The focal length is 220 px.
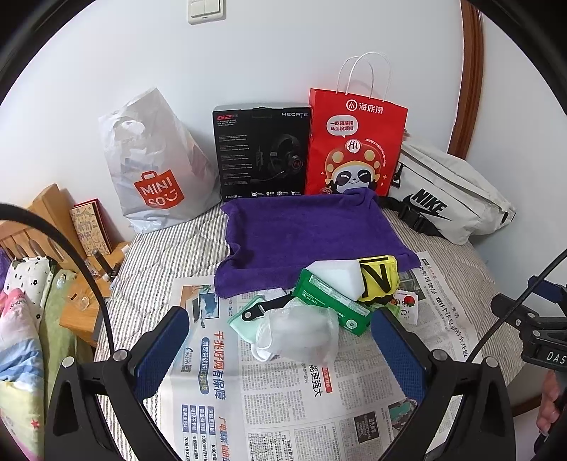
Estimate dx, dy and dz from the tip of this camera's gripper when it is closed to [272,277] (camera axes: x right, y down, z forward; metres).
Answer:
(-0.012, 0.016, 0.219)

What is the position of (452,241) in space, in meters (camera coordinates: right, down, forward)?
(0.461, -0.014, 0.450)

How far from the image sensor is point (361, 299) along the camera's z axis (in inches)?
12.28

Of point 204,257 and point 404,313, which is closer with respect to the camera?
point 404,313

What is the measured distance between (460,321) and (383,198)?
1.231 feet

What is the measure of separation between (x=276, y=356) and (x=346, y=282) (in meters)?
0.144

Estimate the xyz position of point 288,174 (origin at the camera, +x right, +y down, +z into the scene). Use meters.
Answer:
(0.021, -0.173, 0.505)

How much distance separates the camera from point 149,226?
45.5 centimetres

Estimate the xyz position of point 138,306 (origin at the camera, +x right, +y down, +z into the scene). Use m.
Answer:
(-0.259, 0.110, 0.326)

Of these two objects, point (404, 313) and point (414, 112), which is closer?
point (404, 313)

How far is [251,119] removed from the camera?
39.9cm

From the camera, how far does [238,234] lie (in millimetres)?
426

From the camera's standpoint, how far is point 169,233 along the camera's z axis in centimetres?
46.2

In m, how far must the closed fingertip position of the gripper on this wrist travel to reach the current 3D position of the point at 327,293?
0.187

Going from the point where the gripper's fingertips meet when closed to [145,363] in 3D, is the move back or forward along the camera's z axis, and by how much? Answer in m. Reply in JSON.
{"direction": "back", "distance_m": 0.068}

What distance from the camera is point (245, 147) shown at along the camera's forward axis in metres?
0.445

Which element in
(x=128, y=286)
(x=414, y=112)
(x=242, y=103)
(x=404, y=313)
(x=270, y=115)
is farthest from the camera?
(x=414, y=112)

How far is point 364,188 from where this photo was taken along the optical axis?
1.620ft

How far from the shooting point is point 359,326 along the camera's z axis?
0.291 metres

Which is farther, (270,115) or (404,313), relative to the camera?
(270,115)

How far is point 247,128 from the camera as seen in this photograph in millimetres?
413

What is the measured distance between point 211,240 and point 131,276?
0.640 ft

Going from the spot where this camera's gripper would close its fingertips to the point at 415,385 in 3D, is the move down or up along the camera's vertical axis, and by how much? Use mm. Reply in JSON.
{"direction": "down", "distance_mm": 18}

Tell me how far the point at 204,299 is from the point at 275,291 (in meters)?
0.123

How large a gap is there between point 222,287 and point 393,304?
281mm

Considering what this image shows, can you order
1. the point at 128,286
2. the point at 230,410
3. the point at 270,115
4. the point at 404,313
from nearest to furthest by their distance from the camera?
the point at 230,410
the point at 404,313
the point at 128,286
the point at 270,115

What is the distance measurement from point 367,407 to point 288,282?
23.5 centimetres
